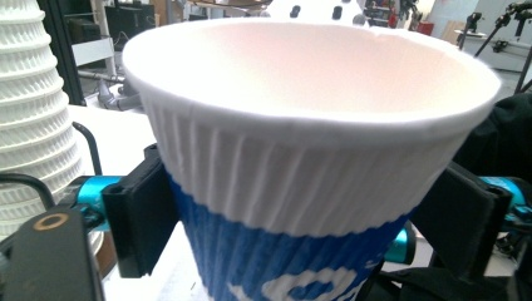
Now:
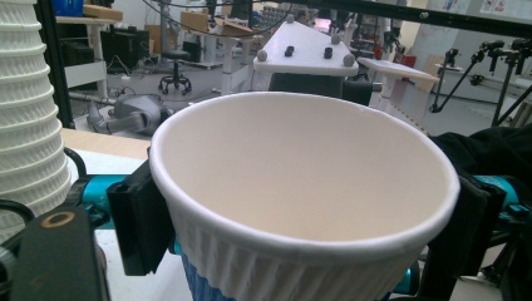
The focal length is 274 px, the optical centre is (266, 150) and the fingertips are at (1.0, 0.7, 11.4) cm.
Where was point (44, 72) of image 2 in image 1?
[45, 41]
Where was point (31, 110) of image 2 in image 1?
[36, 83]
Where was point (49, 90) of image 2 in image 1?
[53, 62]
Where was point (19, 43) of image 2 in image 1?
[15, 9]
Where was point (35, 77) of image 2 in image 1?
[36, 46]
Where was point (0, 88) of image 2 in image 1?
[1, 58]
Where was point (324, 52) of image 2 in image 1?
[333, 11]
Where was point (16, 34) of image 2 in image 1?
[11, 0]
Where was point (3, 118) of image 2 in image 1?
[6, 90]
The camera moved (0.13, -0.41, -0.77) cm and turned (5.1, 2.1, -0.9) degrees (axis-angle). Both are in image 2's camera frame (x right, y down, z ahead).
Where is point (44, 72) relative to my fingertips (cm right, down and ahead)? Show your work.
In image 1: (45, 41)
Lens distortion: small
With the camera's turn undone = (45, 41) rotated by (-5.1, -2.1, 0.9) degrees = (37, 62)
Disparity in y = 62 - 72 = -10 px
Pixels from centre = 62 - 150 = -88 px
Depth = (focal length × move down - pixels from centre × move ahead) / disparity = (274 × (-0.41) - (-88) × (-0.77)) / (-10) = (-112.34 - 67.76) / (-10) = -180.1 / (-10) = 18.0 cm
Right of the camera ≈ -14.8 cm
Down from the camera ≈ -5.2 cm
Offset = (right, down, depth) - fingertips = (-14.8, -5.2, 18.0) - (1.0, 0.7, 11.4) = (-15.8, -5.9, 6.6) cm
Is that point where the fingertips would close? no
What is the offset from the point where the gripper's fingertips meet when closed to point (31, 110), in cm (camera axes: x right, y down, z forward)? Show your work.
In image 1: (36, 83)
Lens distortion: small
With the camera's turn undone = (36, 83) rotated by (-5.1, -2.1, 0.9) degrees = (24, 103)
Disparity in x = 24 - 31 = -7 px, too small to triangulate
Estimated depth ≈ 17.8 cm
Right of the camera = (x - centre x) × depth / focal length = (31 - 266) × 17.8 / 274 = -15.3 cm
Down from the camera = (y - centre y) × depth / focal length = (110 - 150) × 17.8 / 274 = -2.6 cm
Offset = (right, down, depth) - fingertips = (-15.3, -2.6, 17.8) - (1.0, 0.7, 11.4) = (-16.3, -3.3, 6.4) cm
Is that point where the fingertips would close? no
